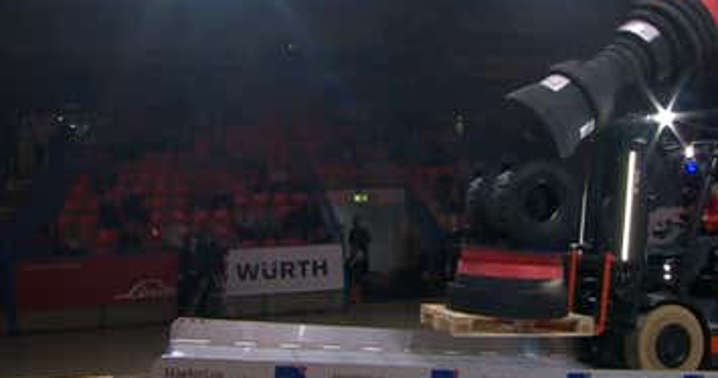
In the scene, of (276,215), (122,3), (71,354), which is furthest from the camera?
(122,3)

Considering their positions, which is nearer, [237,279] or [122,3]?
[237,279]

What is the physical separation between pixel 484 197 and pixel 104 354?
20.8ft

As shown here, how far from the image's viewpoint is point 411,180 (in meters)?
14.7

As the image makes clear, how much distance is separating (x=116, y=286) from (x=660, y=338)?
886 centimetres

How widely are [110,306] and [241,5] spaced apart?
9.62 m

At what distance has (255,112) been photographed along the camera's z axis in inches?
738

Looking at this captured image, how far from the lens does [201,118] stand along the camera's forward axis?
707 inches

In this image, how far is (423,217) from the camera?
1363 centimetres

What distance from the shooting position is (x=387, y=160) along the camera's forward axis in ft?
52.4

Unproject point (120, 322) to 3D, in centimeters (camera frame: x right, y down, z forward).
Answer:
(-370, 208, 1123)

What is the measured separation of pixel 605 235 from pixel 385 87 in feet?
47.8

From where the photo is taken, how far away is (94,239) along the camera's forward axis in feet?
40.6

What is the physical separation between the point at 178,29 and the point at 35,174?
543 cm

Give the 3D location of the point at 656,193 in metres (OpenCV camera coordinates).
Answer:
(2.44, 0.03, 5.41)

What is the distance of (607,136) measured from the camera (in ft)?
16.8

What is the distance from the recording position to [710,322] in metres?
5.08

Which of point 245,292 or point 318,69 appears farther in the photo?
point 318,69

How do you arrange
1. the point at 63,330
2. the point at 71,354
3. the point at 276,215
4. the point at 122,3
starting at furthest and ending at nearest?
1. the point at 122,3
2. the point at 276,215
3. the point at 63,330
4. the point at 71,354

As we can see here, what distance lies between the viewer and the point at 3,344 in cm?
1007

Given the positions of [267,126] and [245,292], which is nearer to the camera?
[245,292]

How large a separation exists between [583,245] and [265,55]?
1508 cm

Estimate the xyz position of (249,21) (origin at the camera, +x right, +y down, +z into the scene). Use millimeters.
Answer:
(-2882, -4506, 18522)
